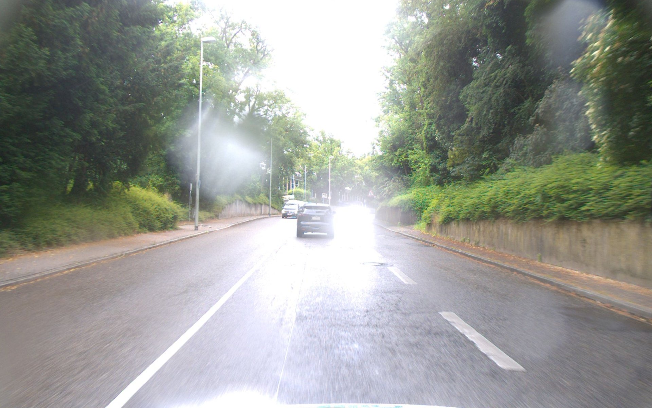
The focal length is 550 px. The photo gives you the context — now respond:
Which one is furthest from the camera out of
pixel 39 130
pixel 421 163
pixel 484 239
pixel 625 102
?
pixel 421 163

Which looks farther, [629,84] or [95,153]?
[95,153]

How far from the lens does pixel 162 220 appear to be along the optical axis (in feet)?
91.1

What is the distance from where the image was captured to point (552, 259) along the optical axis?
14807 millimetres

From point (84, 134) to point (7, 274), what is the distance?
22.3 feet

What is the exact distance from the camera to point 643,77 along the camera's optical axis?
451 inches

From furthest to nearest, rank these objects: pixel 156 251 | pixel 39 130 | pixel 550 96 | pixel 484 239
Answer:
pixel 484 239
pixel 156 251
pixel 550 96
pixel 39 130

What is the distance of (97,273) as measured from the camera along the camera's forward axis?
41.2 feet

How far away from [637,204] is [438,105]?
49.8ft

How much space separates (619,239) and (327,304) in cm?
685

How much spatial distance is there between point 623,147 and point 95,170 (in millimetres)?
18856

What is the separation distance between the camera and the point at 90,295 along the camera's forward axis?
376 inches

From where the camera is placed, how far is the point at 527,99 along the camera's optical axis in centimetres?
2213

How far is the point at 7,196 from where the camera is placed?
1415cm

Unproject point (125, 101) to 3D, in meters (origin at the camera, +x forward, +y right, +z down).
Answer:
(20.98, -7.89, -3.62)

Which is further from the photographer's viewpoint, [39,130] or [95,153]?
[95,153]

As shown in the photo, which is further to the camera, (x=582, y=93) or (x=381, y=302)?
(x=582, y=93)

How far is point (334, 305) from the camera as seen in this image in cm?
860

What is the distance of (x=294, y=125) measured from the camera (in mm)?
70237

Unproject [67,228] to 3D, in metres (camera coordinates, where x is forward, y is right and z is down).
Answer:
(17.75, -8.55, 0.86)

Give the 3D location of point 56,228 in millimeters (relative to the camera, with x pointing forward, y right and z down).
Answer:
(17005, -8527, 811)

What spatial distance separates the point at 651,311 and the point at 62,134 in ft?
48.5

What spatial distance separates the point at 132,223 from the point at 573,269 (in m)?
18.1
